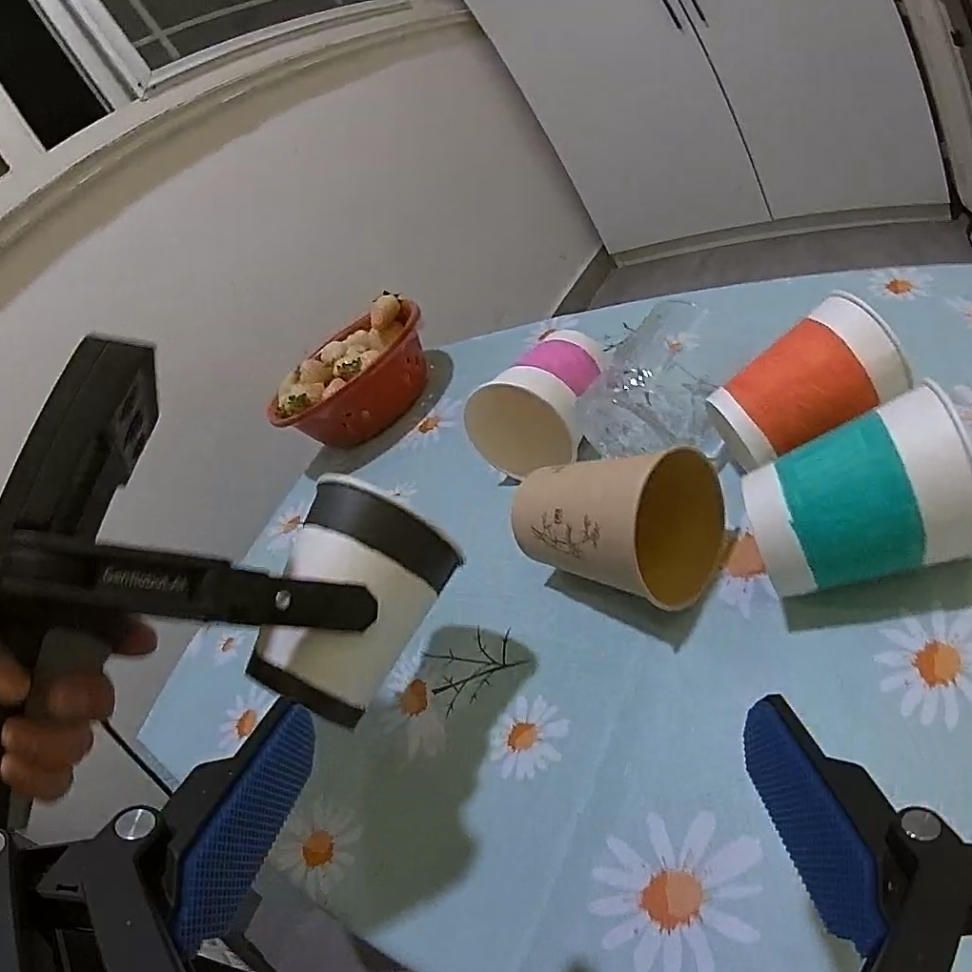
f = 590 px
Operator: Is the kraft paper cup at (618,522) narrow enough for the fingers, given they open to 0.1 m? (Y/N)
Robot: Y
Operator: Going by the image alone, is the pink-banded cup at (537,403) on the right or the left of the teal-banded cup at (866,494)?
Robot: left
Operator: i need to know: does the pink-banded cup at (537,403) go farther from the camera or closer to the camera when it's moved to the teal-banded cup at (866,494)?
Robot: closer
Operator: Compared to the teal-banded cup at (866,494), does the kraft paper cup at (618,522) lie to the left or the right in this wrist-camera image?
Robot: left
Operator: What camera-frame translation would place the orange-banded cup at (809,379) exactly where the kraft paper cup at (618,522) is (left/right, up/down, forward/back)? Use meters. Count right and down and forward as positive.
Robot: -0.092, 0.066, -0.004
